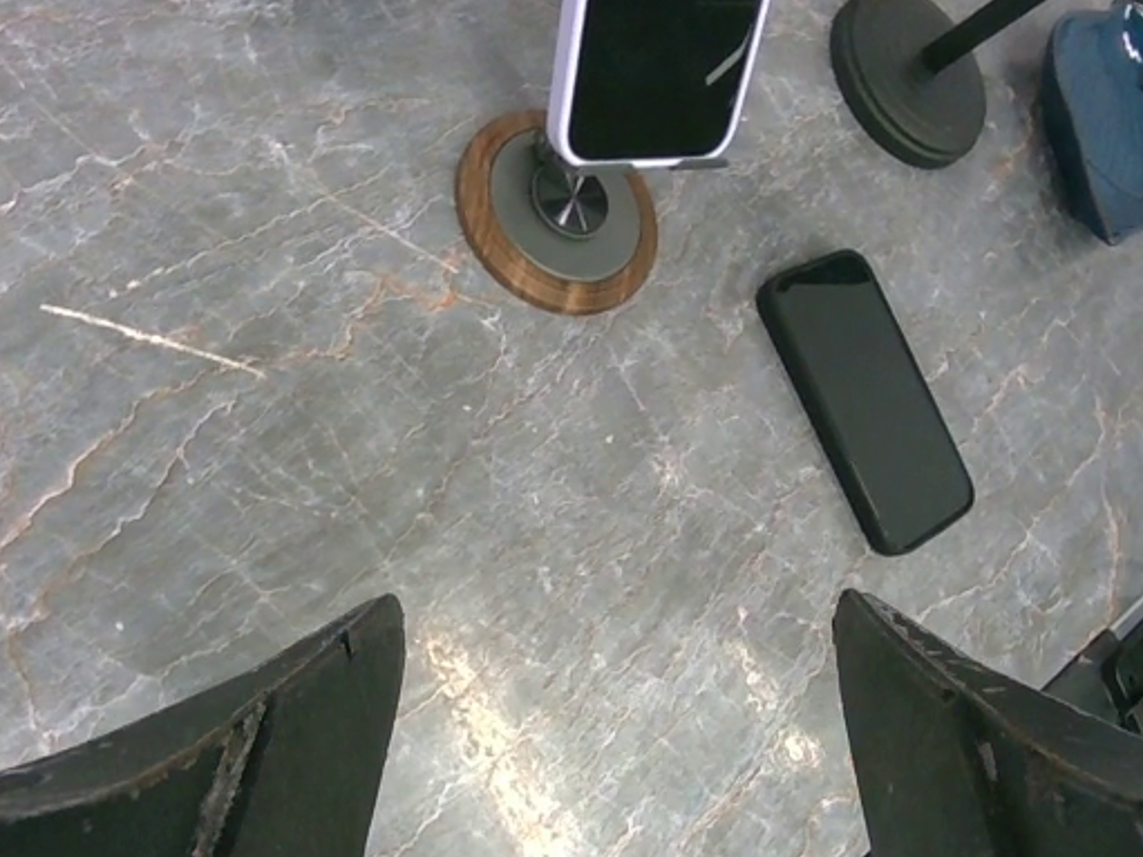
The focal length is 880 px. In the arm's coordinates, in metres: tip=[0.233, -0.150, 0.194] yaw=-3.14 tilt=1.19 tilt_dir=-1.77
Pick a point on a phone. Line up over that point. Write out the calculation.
Phone: at (830, 323)
Going straight down, the gripper lands at: (384, 675)
Offset right in the image ≈ 0.203 m
Offset up in the image ≈ 0.177 m
Image right, in the arm's axes = (cos(yaw), sin(yaw)) = (cos(-3.14), sin(-3.14)) = (-1.000, -0.002)
Image up, in the arm's axes = (-sin(yaw), cos(yaw)) = (0.002, -1.000)
Move = offset right * image right + offset up * image up = 0.203 * (-1.000, -0.002) + 0.177 * (0.002, -1.000) = (-0.203, -0.177) m
Goal = tip + move = (0.233, -0.150) + (-0.203, -0.177) = (0.030, -0.327) m
Distance to move = sqrt((-0.203)^2 + (-0.177)^2) = 0.269 m
Already lined up (within 0.02 m)? 0.269 >= 0.02, so no
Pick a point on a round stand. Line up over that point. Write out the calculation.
Round stand: at (567, 240)
Going straight down, the gripper lands at: (384, 675)
Offset right in the image ≈ 0.060 m
Offset up in the image ≈ 0.181 m
Image right, in the arm's axes = (cos(yaw), sin(yaw)) = (cos(-3.14), sin(-3.14)) = (-1.000, -0.002)
Image up, in the arm's axes = (-sin(yaw), cos(yaw)) = (0.002, -1.000)
Move = offset right * image right + offset up * image up = 0.060 * (-1.000, -0.002) + 0.181 * (0.002, -1.000) = (-0.060, -0.181) m
Goal = tip + move = (0.233, -0.150) + (-0.060, -0.181) = (0.173, -0.331) m
Distance to move = sqrt((-0.060)^2 + (-0.181)^2) = 0.191 m
Already lined up (within 0.02 m)? 0.191 >= 0.02, so no
